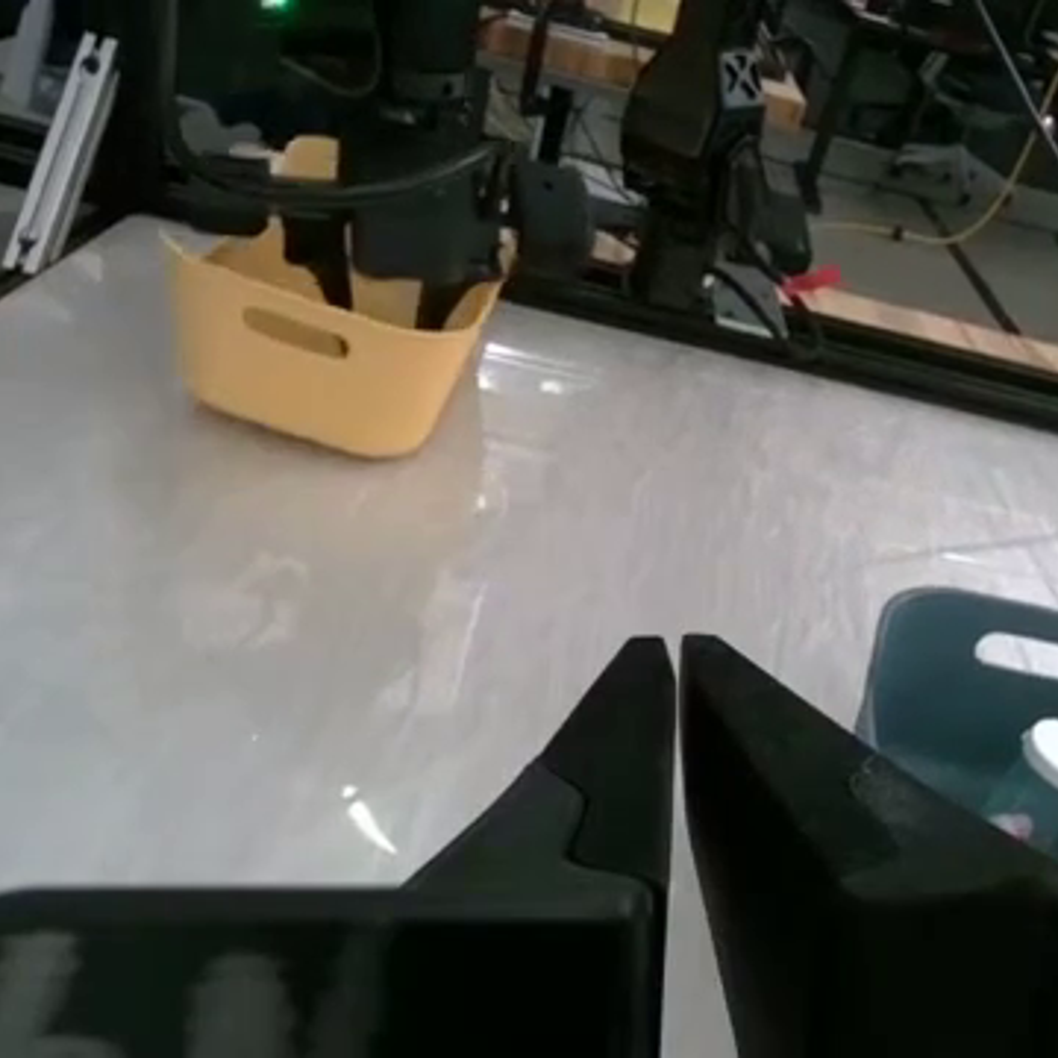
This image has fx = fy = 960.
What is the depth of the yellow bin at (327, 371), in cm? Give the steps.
Actual span ≈ 12.4 cm
Edge pixels: (174, 299), (457, 377)
Span in the image = √((457 − 174)² + (377 − 299)²) = 294 px
Distance = focal length × actual span ÷ span in the image = 960 × 12.4 ÷ 294 = 40.5 cm
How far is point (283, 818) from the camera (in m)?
0.29
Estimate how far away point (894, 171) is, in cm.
434.1
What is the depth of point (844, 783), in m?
0.07
